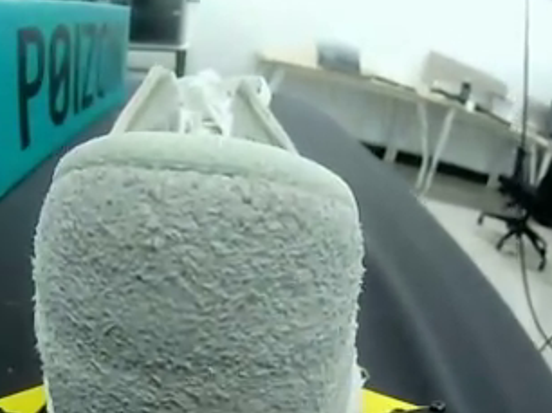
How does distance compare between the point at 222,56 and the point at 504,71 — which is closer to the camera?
the point at 222,56

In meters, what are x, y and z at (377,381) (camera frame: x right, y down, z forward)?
(0.053, 0.082, 0.167)

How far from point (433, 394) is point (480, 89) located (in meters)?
3.856

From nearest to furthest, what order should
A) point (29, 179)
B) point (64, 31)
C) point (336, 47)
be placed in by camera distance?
point (29, 179) → point (64, 31) → point (336, 47)

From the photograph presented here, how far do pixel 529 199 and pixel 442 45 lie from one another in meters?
1.568

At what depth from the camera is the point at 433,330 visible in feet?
0.690

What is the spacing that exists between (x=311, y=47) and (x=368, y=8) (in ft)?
2.077

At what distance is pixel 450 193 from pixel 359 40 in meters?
1.508

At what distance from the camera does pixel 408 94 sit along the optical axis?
2.569 meters

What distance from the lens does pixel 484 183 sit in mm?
3850

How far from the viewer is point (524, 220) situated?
7.833 feet

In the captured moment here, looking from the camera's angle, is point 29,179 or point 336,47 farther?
point 336,47

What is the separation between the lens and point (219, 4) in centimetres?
264.2

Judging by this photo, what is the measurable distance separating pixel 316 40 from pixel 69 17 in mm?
2872

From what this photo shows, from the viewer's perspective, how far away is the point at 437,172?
11.819ft

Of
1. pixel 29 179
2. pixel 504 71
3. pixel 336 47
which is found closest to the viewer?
pixel 29 179

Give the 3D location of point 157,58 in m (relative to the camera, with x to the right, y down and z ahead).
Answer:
(-0.878, -1.185, 2.737)

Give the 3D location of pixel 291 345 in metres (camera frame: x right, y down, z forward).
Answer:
(0.003, 0.023, 0.060)

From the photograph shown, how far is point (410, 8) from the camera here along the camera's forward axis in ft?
9.336

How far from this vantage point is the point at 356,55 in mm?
2780

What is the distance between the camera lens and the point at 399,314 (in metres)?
0.217

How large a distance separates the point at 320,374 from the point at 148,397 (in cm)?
3.0
